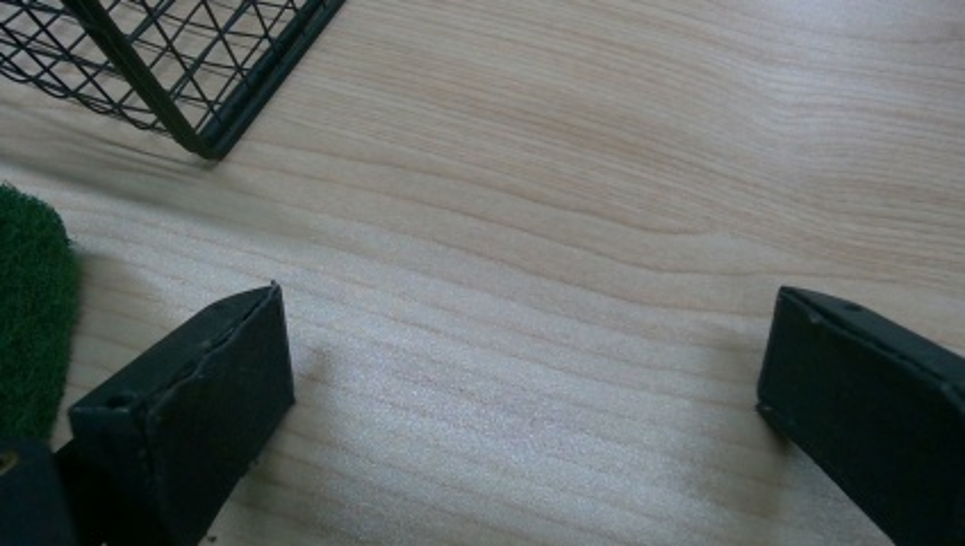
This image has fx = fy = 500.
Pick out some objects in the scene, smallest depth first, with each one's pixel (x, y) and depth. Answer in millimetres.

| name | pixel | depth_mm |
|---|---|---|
| green artificial grass mat | [39, 271] | 93 |
| black wire mesh basket | [196, 73] | 137 |

